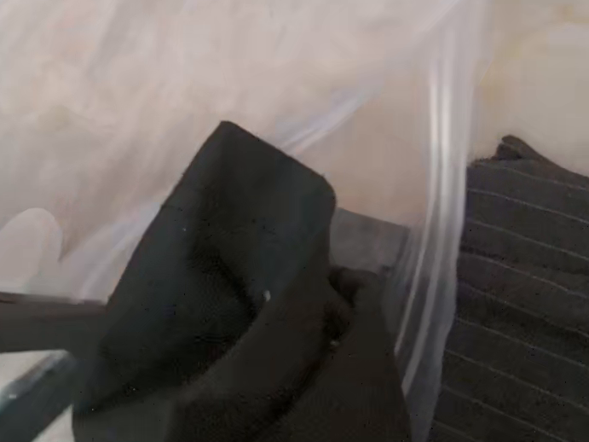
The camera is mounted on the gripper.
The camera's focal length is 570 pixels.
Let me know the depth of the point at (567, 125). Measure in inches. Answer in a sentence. That's 10.1 inches.
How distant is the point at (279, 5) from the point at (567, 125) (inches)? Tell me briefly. Roughly 6.5 inches in a straight line.
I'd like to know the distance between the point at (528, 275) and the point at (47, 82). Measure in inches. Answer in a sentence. I'd say 12.9 inches.
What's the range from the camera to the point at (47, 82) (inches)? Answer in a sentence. The depth is 15.2 inches.
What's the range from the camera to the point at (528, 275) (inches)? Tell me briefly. 8.7 inches from the camera.
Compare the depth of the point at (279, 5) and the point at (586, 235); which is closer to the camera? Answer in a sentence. That would be the point at (586, 235).
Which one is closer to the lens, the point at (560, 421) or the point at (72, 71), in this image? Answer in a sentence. It looks like the point at (560, 421) is nearer.
